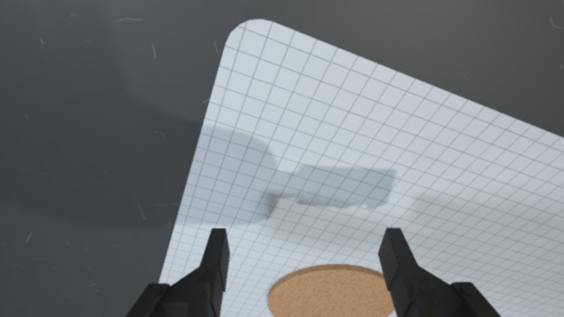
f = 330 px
The coaster at <330, 292> has a depth from the camera of 22.2cm.
Of the two, the surface at <256, 72> and the surface at <345, 202>, the farther is the surface at <345, 202>.
The surface at <481, 93> is at a depth of 13.0cm.
The direct distance between the surface at <103, 47> and the coaster at <330, 292> works out to 19.2cm.
Measured from the camera, the surface at <442, 224> sits behind the surface at <103, 47> by 6.1cm.
